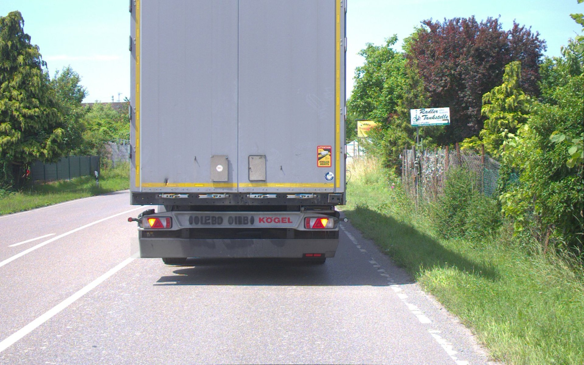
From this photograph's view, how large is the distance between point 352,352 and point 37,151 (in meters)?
35.6

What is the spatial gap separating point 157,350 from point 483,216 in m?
10.2

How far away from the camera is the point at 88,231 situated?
2205cm

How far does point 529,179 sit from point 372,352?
696 centimetres

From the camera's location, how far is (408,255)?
1491 cm

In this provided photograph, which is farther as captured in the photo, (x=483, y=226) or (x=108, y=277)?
(x=483, y=226)

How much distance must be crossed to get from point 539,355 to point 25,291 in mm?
6572

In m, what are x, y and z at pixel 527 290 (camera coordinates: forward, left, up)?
(12.49, -2.84, -1.33)

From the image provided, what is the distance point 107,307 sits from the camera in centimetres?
1083

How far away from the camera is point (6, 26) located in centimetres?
4350

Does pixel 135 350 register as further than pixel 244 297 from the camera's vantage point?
No

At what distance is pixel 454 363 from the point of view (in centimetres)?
807

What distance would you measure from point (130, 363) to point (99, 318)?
226 centimetres

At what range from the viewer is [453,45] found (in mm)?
41918

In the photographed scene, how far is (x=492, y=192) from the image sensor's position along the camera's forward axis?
18.9 metres

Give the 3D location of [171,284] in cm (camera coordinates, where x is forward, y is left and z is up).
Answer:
(1249, 142, -126)

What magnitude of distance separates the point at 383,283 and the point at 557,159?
8.52 feet

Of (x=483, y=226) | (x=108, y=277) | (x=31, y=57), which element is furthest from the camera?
(x=31, y=57)

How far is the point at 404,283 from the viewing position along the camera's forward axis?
12938 mm

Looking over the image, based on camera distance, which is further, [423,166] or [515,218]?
[423,166]

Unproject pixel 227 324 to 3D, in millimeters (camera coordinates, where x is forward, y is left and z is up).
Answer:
(9713, 585, -1346)

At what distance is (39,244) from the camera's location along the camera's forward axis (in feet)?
61.3

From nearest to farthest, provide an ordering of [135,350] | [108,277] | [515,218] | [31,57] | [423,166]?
1. [135,350]
2. [108,277]
3. [515,218]
4. [423,166]
5. [31,57]
